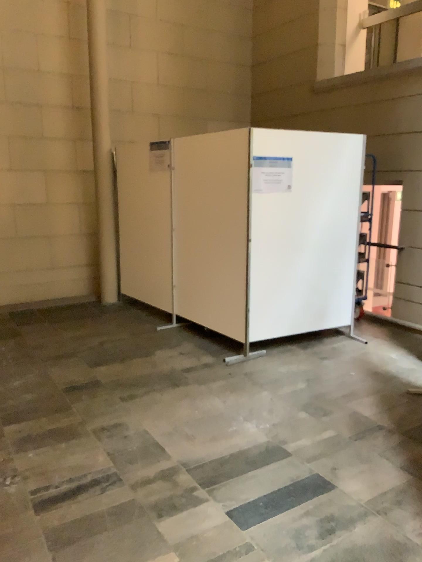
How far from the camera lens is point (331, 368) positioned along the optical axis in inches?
152

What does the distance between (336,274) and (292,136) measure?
1352 millimetres

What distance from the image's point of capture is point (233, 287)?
4129 millimetres

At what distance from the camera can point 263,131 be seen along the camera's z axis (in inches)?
154

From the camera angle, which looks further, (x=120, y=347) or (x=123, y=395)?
(x=120, y=347)

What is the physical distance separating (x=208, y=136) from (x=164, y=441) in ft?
8.65

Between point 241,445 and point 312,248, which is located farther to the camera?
point 312,248

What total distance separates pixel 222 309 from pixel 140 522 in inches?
92.6

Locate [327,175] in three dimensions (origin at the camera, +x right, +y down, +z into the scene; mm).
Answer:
(1035, -930, 4219)

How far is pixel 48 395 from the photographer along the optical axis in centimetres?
336

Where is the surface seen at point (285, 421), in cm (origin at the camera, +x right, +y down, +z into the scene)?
(47, 91, 302)

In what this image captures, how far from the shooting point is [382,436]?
111 inches

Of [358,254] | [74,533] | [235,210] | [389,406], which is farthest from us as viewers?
[358,254]

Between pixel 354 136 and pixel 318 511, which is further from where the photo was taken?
pixel 354 136

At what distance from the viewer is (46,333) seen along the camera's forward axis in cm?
468

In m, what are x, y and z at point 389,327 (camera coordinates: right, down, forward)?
(1.80, 0.49, 4.79)

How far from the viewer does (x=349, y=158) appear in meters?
4.32

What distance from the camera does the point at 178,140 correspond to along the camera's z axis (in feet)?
15.1

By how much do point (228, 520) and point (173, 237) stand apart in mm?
3156

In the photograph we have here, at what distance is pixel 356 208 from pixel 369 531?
10.0ft

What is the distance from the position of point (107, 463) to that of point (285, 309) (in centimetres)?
224

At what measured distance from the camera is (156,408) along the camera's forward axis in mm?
3184

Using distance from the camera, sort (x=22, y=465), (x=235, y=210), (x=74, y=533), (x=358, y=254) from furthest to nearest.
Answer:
(x=358, y=254)
(x=235, y=210)
(x=22, y=465)
(x=74, y=533)
